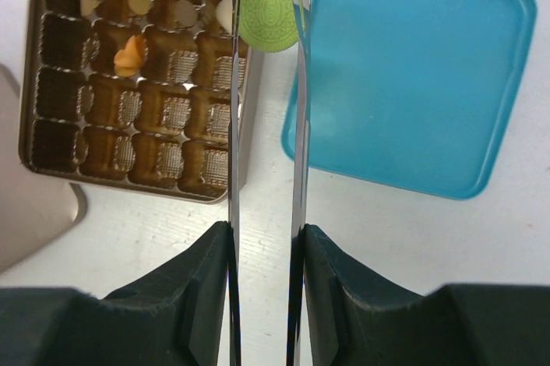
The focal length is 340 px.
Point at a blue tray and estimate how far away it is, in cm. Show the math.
Location: (419, 60)
Edges: (311, 99), (514, 99)
Apparent span = 514 − 311 = 203 px
Actual span ≈ 17.7 cm
Distance = focal length × actual span / apparent span = 340 × 17.7 / 203 = 29.6 cm
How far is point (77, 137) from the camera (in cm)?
31.2
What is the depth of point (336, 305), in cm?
7.4
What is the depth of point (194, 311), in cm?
7.8
